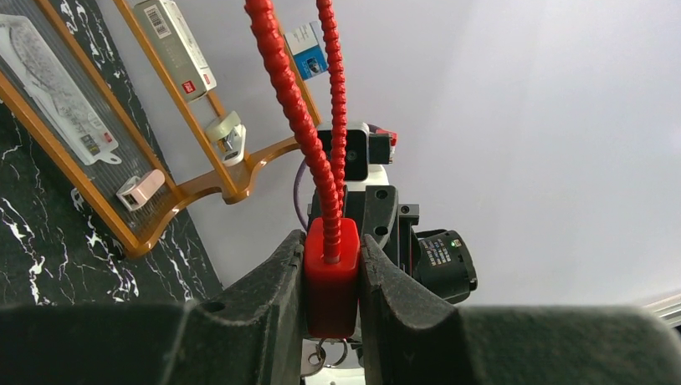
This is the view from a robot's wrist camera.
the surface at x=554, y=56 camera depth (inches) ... 25.4
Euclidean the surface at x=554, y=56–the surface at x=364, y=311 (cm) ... 71.0
